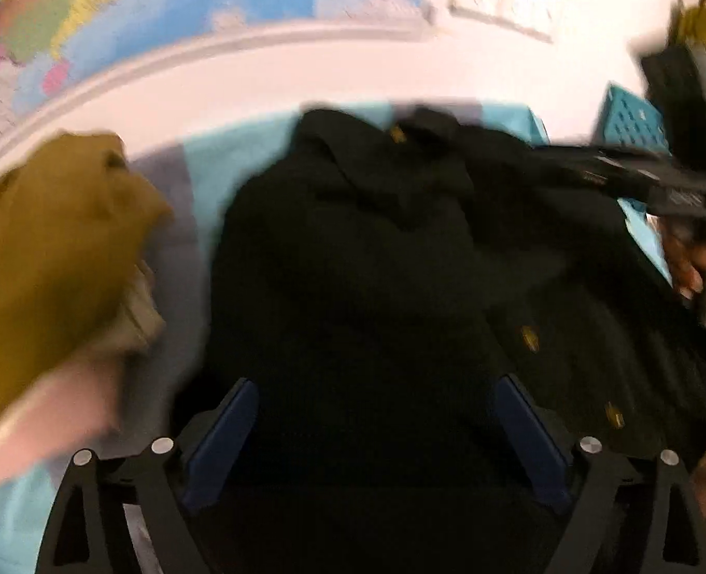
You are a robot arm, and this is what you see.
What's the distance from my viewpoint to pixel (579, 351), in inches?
around 5.9 inches
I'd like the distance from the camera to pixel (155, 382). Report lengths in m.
around 0.142 meters
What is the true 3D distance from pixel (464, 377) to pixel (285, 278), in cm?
around 10.8 centimeters
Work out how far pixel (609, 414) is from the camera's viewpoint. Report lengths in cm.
around 12.0 centimeters
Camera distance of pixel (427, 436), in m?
around 0.122 meters
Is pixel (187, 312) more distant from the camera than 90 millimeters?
yes
